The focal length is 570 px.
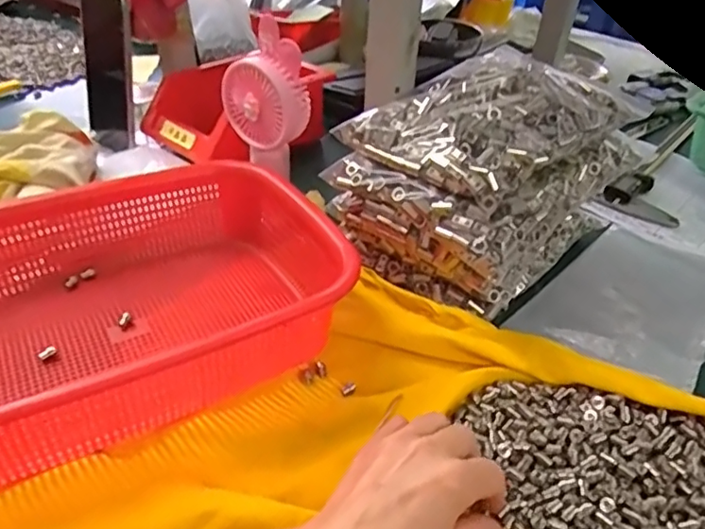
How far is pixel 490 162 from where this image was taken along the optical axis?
38.4cm

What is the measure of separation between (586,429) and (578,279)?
0.172m

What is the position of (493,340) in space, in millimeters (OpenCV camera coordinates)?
(101, 54, 408)

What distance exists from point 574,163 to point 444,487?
11.02 inches

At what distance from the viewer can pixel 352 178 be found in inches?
16.89

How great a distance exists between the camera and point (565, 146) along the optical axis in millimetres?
411

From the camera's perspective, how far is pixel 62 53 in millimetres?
858

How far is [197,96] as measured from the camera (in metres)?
0.648

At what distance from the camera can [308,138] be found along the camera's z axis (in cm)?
64.3

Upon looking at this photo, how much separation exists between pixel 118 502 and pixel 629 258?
1.474 ft

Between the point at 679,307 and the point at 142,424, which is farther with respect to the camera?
the point at 679,307

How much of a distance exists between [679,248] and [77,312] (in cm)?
52.3

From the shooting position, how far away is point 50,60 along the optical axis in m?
0.825

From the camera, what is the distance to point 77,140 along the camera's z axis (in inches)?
20.08

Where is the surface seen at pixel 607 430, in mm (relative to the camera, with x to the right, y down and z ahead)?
(155, 101, 349)

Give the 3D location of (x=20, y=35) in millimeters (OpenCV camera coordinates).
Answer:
(-544, -375, 937)

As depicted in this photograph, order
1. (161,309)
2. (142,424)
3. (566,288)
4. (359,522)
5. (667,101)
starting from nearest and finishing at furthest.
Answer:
(359,522)
(142,424)
(161,309)
(566,288)
(667,101)

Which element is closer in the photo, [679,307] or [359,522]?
[359,522]

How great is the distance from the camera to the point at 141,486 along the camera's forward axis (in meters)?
0.304

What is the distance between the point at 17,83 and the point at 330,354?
0.661 metres

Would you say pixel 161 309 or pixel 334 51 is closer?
pixel 161 309

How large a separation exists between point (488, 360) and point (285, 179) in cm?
25.0

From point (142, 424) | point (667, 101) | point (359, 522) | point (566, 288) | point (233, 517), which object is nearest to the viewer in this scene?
point (359, 522)
